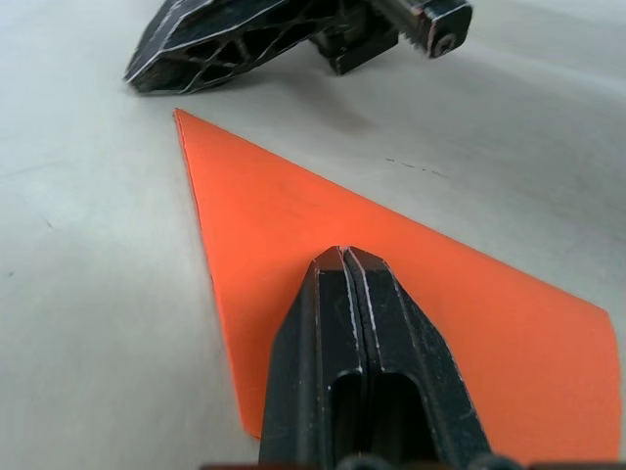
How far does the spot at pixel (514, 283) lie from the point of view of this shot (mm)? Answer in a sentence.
The spot at pixel (514, 283) appears at a camera distance of 106 millimetres.
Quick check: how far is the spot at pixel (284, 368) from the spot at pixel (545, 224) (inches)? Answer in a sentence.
The actual distance between the spot at pixel (284, 368) and the spot at pixel (545, 224) is close to 3.8 inches.
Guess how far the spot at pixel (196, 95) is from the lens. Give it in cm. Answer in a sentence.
The z-distance from the camera to the spot at pixel (196, 95) is 13.6 centimetres.
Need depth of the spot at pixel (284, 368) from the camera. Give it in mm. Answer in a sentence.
The estimated depth of the spot at pixel (284, 368) from the camera is 62 millimetres.
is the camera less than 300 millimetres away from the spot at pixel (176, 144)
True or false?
True
